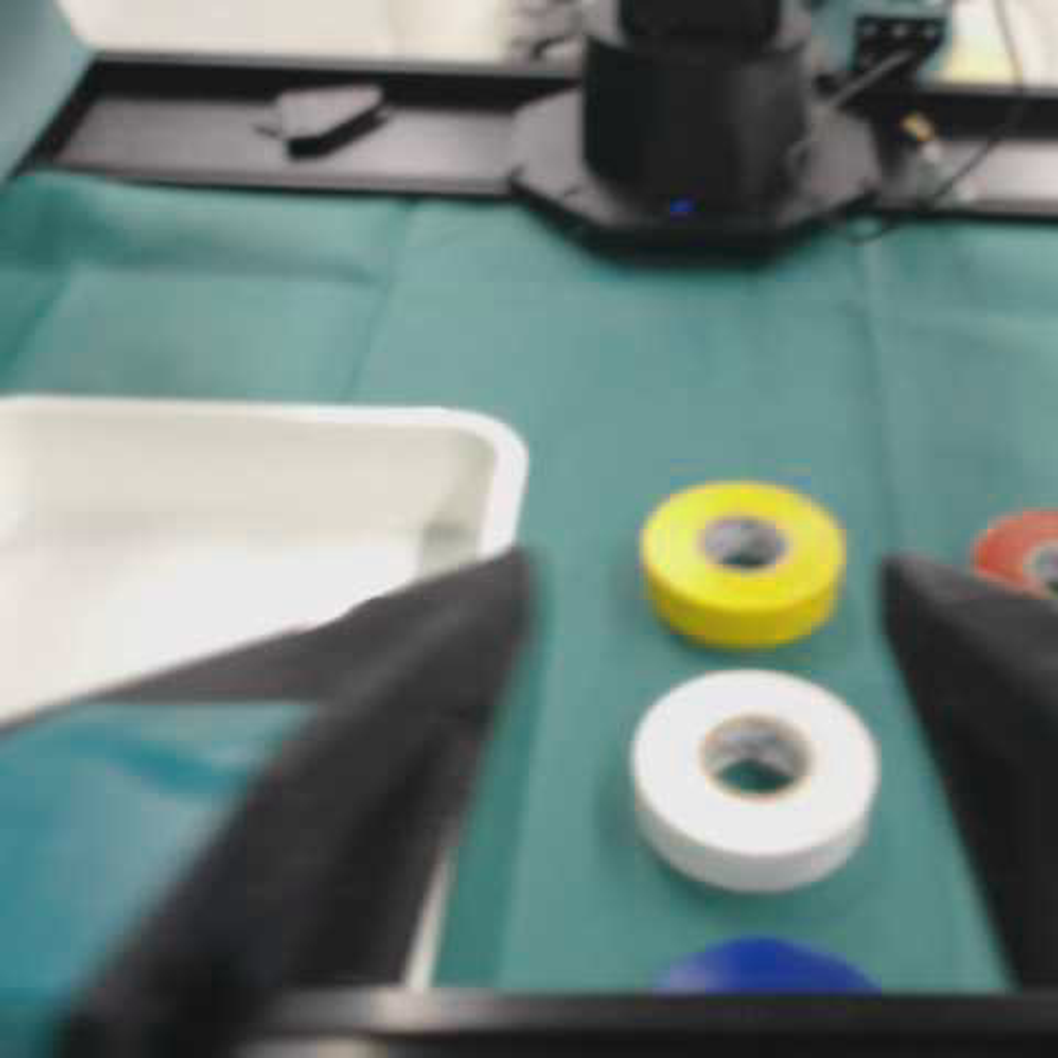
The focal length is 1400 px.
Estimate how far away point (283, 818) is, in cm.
10.7
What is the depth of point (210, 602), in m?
0.511
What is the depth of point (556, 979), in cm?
39.9
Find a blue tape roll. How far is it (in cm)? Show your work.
Position in the image: (757, 964)
Endpoints: (673, 965), (851, 965)
Span in pixels = 851 - 673 = 178 px
True span ≈ 4.9 cm
Depth = focal length · true span / span in pixels = 1400 · 4.9 / 178 = 38.5 cm
